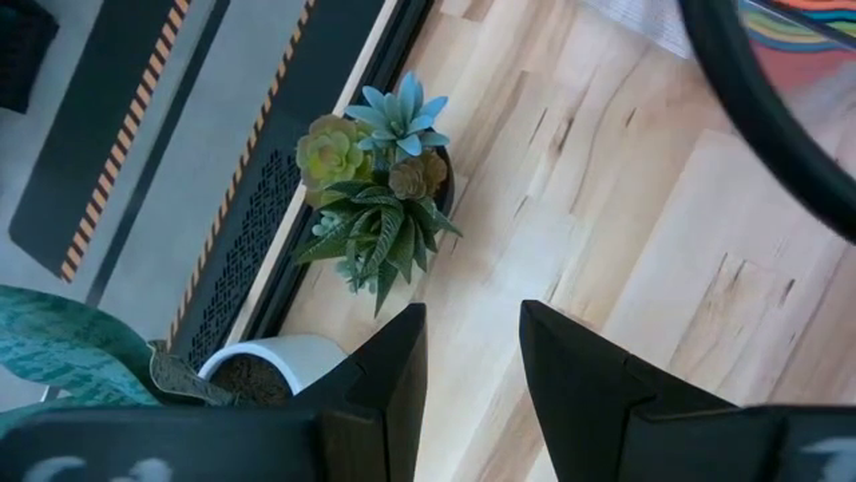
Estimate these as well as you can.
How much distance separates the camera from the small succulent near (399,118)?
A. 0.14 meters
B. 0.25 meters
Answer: B. 0.25 meters
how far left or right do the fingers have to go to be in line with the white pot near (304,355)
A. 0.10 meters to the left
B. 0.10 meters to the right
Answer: A. 0.10 meters to the left
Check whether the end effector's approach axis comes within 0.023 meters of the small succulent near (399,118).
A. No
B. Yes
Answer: A. No
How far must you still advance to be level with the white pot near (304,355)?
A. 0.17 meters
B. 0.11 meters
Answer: A. 0.17 meters
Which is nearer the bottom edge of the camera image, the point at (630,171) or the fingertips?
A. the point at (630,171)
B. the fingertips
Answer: B. the fingertips
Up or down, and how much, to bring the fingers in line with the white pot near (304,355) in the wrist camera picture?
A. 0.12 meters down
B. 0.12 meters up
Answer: A. 0.12 meters down
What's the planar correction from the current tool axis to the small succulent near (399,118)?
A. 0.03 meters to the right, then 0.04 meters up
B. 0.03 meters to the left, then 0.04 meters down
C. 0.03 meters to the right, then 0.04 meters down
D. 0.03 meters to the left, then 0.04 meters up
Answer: D. 0.03 meters to the left, then 0.04 meters up
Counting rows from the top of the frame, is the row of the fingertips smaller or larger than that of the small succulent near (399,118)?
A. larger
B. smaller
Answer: A. larger
